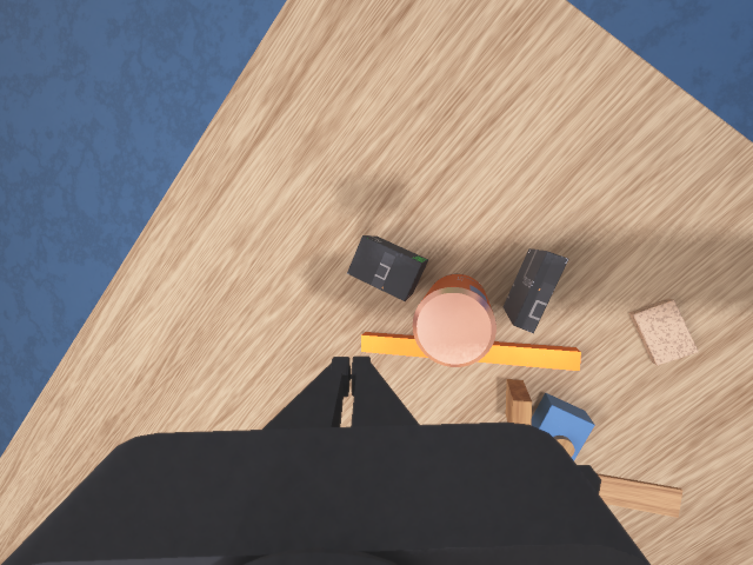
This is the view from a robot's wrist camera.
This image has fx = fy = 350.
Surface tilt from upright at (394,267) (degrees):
90
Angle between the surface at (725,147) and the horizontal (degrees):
0
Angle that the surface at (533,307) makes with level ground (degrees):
0
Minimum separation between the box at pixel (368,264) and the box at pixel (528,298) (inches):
3.7
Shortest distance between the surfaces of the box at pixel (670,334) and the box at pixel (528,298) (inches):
3.7
